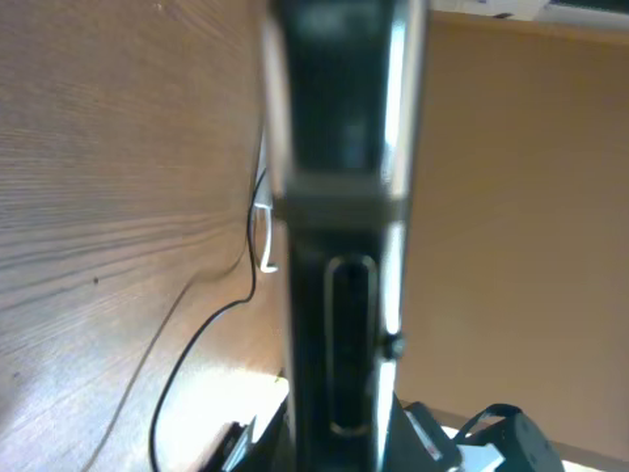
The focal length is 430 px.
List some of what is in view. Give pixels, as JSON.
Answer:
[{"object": "phone", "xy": [340, 197]}]

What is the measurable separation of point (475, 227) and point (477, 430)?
0.609 meters

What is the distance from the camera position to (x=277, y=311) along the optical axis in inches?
30.18

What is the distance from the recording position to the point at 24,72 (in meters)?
0.197

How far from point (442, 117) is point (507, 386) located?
0.585 m

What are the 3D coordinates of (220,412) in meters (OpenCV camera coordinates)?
(-0.120, 0.230, 0.564)

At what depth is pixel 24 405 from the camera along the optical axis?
233 millimetres

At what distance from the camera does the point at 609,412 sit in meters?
0.831

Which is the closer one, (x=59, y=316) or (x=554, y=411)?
(x=59, y=316)

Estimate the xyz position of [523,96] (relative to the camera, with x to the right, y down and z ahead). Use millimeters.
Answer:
(415, -277, 808)

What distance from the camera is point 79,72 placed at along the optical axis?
226 mm

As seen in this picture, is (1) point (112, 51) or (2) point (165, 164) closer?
(1) point (112, 51)

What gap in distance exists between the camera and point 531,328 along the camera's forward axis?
2.797 ft

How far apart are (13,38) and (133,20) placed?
8.3cm

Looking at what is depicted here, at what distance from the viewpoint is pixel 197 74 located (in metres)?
0.339

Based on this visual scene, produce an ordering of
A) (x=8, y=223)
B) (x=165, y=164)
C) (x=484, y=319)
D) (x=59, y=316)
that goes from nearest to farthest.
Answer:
(x=8, y=223)
(x=59, y=316)
(x=165, y=164)
(x=484, y=319)

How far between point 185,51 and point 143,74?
54 millimetres

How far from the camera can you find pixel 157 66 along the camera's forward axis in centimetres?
28.9
